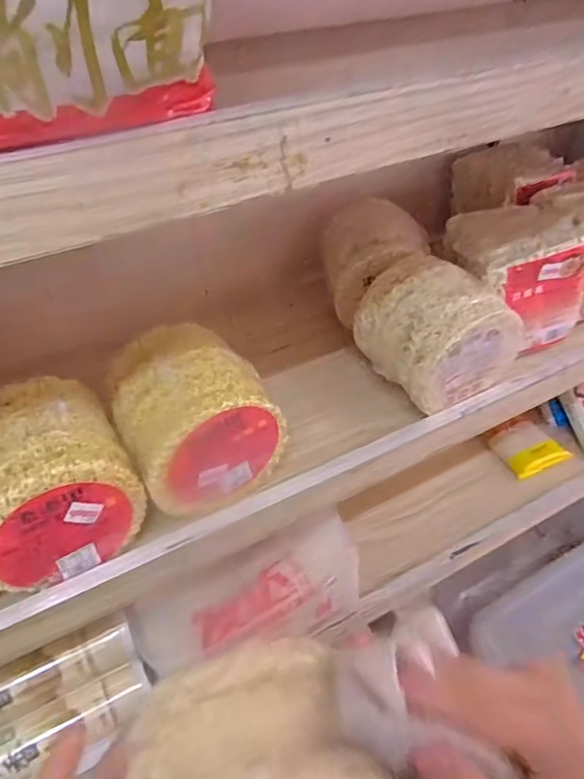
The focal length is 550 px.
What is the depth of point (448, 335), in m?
0.48
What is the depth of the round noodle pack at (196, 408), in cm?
45.2
